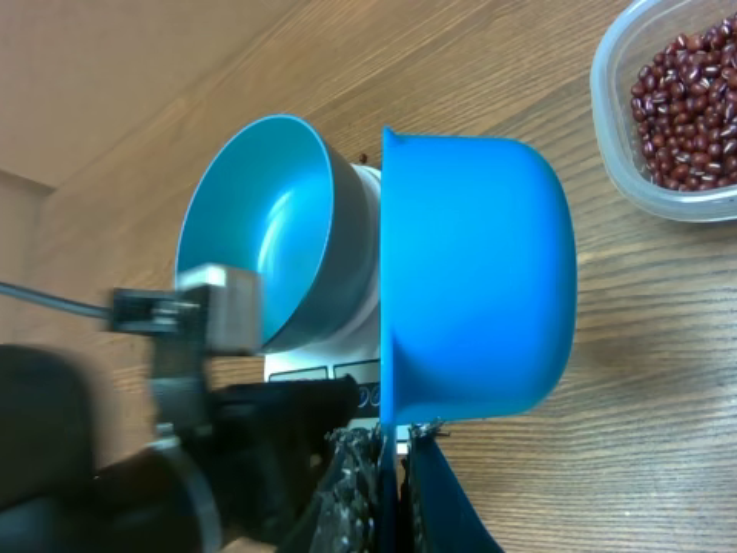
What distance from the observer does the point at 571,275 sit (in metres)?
0.093

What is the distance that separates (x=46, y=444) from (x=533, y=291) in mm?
132

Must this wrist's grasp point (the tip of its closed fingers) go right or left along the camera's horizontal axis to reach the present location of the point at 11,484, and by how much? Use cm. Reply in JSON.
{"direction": "left", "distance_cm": 9.4}

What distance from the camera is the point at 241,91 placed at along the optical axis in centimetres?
59.5

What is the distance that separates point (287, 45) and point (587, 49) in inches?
13.75

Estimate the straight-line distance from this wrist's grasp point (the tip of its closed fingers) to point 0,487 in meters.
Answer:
0.102

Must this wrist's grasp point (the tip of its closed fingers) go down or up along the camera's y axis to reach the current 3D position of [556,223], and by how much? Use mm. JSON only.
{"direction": "up", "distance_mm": 44}

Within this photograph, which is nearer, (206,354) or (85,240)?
(206,354)

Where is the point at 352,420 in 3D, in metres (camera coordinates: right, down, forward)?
(-0.009, 0.086, 0.300)

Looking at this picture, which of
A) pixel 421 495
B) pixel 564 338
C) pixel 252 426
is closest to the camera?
pixel 421 495

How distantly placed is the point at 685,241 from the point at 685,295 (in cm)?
2.9

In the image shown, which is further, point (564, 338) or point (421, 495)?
point (564, 338)

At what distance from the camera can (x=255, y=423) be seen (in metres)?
0.219

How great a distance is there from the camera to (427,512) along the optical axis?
6.2 cm

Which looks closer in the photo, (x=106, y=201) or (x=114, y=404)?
(x=114, y=404)

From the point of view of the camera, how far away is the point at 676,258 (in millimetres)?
253

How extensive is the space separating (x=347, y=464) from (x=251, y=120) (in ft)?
1.794

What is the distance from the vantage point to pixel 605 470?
25.4cm

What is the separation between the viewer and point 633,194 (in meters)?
0.209

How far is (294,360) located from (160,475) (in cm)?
19.3

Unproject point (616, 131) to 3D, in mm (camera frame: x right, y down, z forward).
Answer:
(114, -67, 221)

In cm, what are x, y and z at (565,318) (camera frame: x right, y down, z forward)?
(3.7, 0.8, 9.2)

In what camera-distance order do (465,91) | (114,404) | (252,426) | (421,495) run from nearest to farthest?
1. (421,495)
2. (252,426)
3. (465,91)
4. (114,404)

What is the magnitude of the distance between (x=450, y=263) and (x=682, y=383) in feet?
0.708

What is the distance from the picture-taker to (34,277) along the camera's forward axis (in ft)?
3.008

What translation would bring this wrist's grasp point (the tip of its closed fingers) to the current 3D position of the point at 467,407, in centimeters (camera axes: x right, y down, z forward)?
(1.3, -0.9, 0.2)

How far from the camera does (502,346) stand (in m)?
0.090
